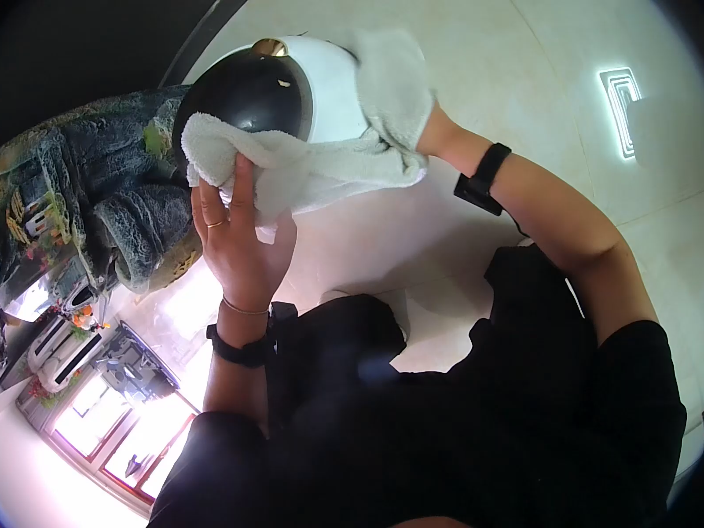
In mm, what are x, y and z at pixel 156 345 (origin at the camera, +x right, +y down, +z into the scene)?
(-2966, 1263, 3197)

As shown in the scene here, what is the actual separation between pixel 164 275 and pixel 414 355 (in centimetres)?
72.1

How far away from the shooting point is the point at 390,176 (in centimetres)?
28.2

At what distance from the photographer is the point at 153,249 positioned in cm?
32.4

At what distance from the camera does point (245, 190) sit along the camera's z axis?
208 millimetres

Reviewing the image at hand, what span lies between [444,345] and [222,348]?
0.64 m

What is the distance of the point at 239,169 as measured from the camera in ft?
0.66

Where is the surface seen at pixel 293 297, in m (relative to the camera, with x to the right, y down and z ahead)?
(-0.176, 0.101, 0.807)

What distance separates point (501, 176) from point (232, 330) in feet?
1.04

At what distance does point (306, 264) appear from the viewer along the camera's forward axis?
770mm

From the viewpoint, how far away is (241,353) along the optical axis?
27.4 cm

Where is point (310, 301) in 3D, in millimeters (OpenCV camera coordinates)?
(-122, 112, 787)

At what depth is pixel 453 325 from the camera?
0.69 metres

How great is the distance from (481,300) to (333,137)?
0.52 m

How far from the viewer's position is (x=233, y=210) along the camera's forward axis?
0.697 feet

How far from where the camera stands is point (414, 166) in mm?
318
